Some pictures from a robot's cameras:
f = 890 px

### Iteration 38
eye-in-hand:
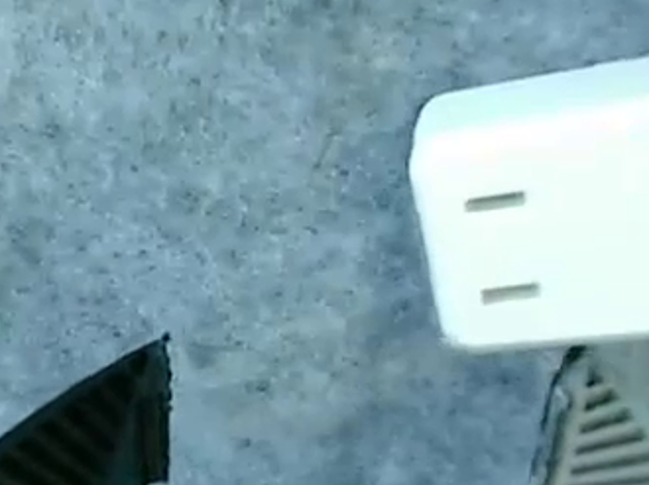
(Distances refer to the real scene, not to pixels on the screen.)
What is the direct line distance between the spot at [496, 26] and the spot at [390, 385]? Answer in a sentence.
A string stretched from the spot at [496, 26] to the spot at [390, 385] would measure 5.9 cm.

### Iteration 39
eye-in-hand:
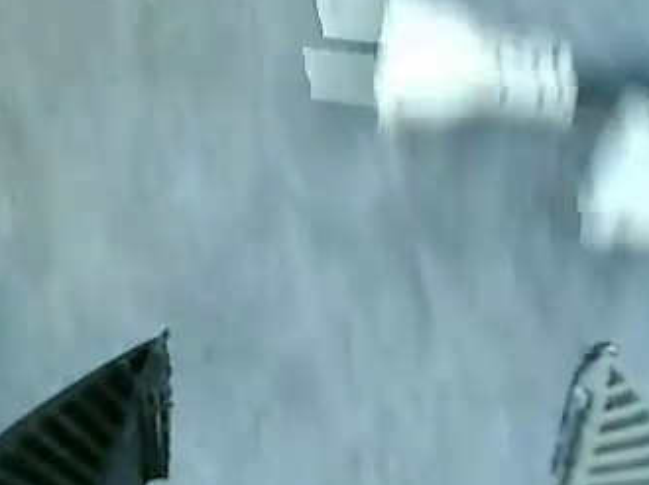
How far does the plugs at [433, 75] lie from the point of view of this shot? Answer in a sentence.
In this image, the depth of the plugs at [433, 75] is roughly 19.7 cm.

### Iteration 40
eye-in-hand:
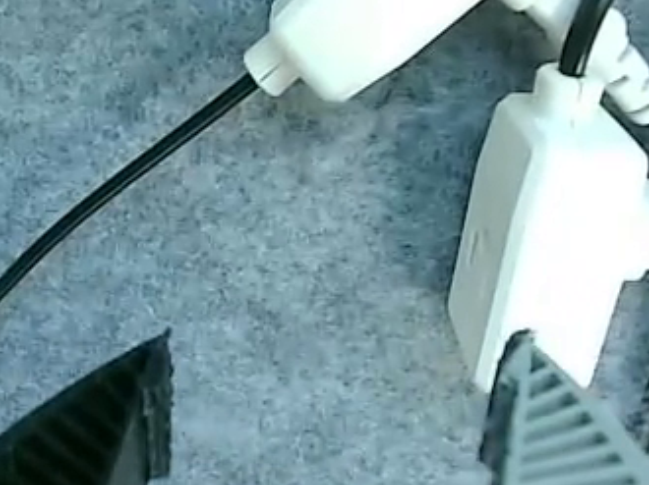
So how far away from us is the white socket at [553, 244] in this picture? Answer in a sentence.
The range from the camera to the white socket at [553, 244] is 15.4 cm.
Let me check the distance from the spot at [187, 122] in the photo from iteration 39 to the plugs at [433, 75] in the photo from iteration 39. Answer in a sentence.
The distance from the spot at [187, 122] in the photo from iteration 39 to the plugs at [433, 75] in the photo from iteration 39 is 5.6 cm.
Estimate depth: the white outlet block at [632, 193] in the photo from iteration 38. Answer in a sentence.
The z-distance from the camera to the white outlet block at [632, 193] in the photo from iteration 38 is 11.1 cm.

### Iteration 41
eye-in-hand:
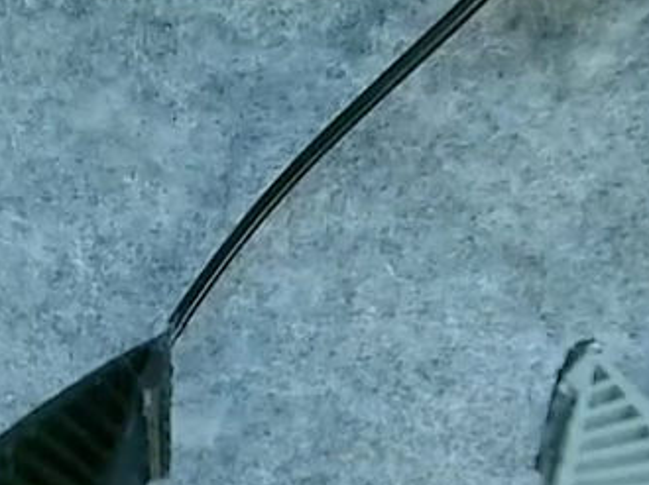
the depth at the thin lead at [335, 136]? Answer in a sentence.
The depth of the thin lead at [335, 136] is 17.2 cm.
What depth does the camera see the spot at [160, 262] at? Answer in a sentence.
The z-distance from the camera to the spot at [160, 262] is 19.0 cm.
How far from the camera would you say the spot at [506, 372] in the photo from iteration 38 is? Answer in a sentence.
Seen from the camera, the spot at [506, 372] in the photo from iteration 38 lies at a depth of 14.3 cm.
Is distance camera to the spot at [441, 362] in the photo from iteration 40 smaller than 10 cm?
no
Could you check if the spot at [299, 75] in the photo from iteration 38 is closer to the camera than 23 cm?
yes
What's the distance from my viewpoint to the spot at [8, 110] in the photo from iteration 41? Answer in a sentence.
From the look of it, the spot at [8, 110] in the photo from iteration 41 is 19.0 cm from the camera.
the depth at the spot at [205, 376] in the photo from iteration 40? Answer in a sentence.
From the look of it, the spot at [205, 376] in the photo from iteration 40 is 20.0 cm from the camera.
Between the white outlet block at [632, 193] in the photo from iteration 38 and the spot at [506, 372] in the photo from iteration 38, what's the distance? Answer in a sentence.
distance from the white outlet block at [632, 193] in the photo from iteration 38 to the spot at [506, 372] in the photo from iteration 38 is roughly 4.2 cm
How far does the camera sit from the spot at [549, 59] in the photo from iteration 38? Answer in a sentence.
From the look of it, the spot at [549, 59] in the photo from iteration 38 is 12.3 cm from the camera.
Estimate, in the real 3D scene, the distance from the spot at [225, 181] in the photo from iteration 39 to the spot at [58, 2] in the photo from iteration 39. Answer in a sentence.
The Euclidean distance from the spot at [225, 181] in the photo from iteration 39 to the spot at [58, 2] in the photo from iteration 39 measures 5.8 cm.
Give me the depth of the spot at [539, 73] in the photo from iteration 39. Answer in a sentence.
Looking through the camera, the spot at [539, 73] in the photo from iteration 39 is about 19.4 cm away.
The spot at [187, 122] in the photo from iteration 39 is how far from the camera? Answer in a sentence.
The spot at [187, 122] in the photo from iteration 39 sits 20.5 cm from the camera.
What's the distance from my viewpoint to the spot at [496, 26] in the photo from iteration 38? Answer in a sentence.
The spot at [496, 26] in the photo from iteration 38 has a depth from the camera of 12.3 cm.
